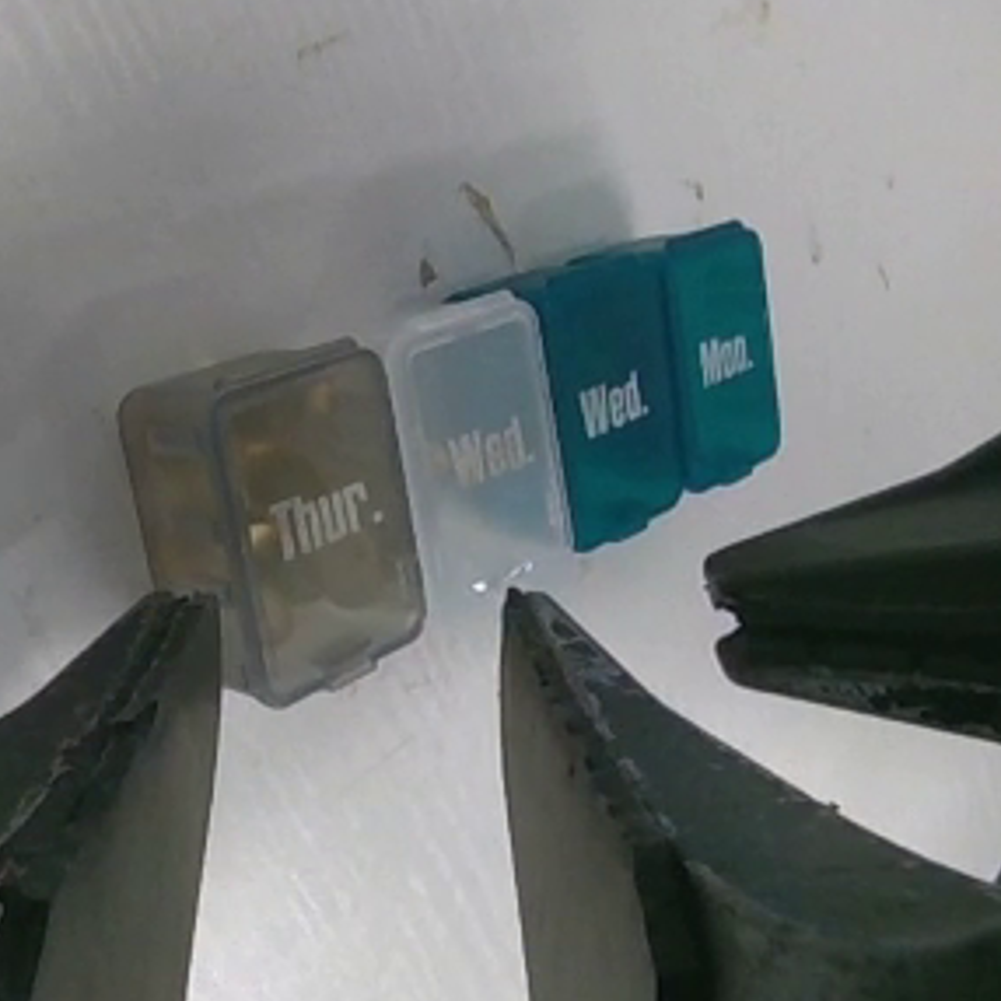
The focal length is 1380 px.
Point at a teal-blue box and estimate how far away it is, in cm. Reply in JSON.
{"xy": [715, 267], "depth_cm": 21.2}
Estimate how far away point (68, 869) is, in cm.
7.8
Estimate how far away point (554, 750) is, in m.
0.102
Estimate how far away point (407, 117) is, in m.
0.200
